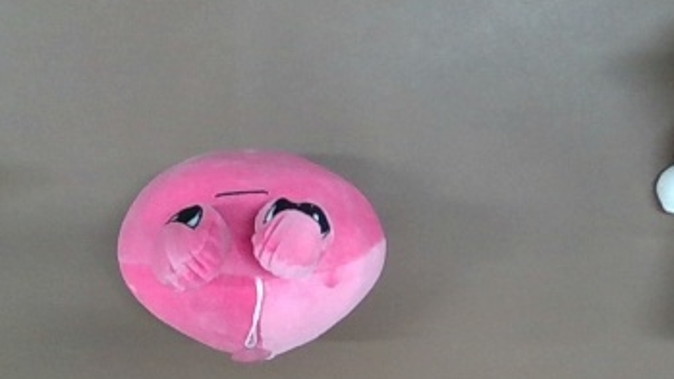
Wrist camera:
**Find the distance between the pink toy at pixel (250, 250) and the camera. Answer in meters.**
Approximately 0.471 meters.

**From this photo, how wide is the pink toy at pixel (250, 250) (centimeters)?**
Approximately 16.8 centimeters.

